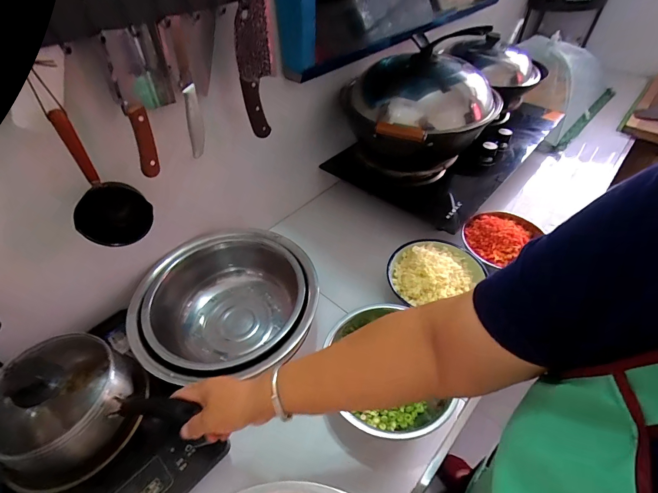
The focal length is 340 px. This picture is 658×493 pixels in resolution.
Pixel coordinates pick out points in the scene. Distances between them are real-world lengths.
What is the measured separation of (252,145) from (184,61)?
0.324 meters

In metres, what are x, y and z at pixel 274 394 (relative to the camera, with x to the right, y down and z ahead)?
(-0.058, 0.156, 0.361)

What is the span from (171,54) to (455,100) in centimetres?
53.1

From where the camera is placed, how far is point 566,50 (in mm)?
1170

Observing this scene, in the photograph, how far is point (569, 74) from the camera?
124.0cm

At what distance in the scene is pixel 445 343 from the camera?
30.3 cm

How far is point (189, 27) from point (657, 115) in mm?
1474

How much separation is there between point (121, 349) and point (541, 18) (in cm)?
176.8

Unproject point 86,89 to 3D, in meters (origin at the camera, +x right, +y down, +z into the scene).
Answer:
(-0.342, -0.221, 0.482)

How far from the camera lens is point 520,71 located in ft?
3.173

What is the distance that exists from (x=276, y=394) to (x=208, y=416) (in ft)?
0.299

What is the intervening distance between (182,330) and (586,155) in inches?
70.14

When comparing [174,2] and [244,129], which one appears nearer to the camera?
[174,2]

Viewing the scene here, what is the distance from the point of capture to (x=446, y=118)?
0.699 metres

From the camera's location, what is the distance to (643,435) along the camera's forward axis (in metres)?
0.158

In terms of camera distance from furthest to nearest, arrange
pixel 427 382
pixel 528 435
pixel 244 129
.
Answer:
1. pixel 244 129
2. pixel 427 382
3. pixel 528 435

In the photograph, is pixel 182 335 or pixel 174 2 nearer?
pixel 174 2

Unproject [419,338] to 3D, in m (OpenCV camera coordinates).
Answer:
(0.084, 0.086, 0.317)

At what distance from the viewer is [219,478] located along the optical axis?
20.13 inches

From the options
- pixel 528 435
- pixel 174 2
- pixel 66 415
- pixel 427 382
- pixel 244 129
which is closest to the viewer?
pixel 528 435

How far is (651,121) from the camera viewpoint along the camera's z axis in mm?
1141

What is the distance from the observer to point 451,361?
298mm

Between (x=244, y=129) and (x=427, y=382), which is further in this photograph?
(x=244, y=129)
